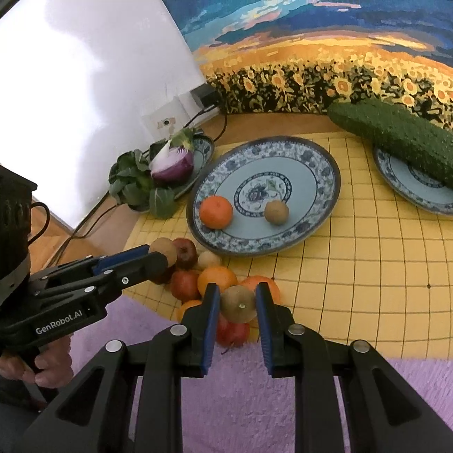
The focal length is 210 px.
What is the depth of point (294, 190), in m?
0.223
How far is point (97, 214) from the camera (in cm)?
42.4
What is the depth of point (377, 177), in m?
0.196
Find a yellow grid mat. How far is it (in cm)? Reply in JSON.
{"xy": [377, 264], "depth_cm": 15.3}
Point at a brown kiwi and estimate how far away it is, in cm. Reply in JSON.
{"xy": [276, 212], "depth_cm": 19.5}
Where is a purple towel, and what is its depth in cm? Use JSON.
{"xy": [238, 383], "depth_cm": 13.7}
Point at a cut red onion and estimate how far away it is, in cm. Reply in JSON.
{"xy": [174, 161], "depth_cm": 26.6}
